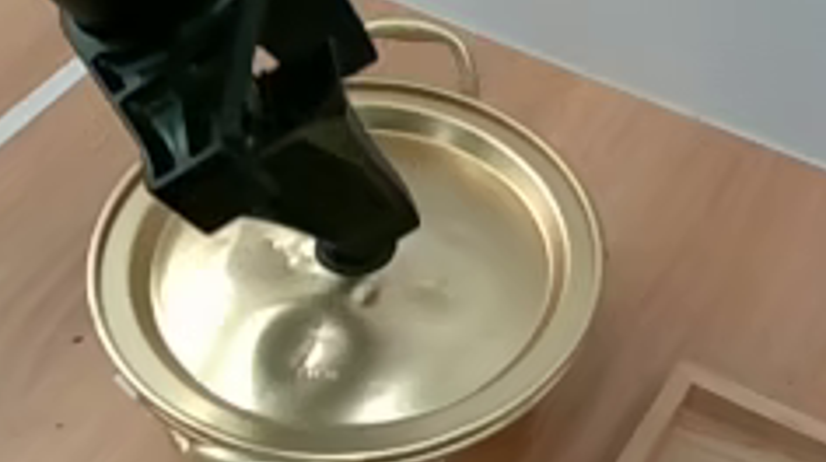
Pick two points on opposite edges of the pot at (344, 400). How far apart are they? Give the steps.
Physical size ≈ 16.7 cm
Edge pixels: (162, 424), (566, 164)
Size in pixels = sqrt((566 - 162)^2 + (424 - 164)^2) = 480 px
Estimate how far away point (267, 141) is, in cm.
37.1
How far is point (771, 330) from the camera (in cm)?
54.3
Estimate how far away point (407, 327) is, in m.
0.439
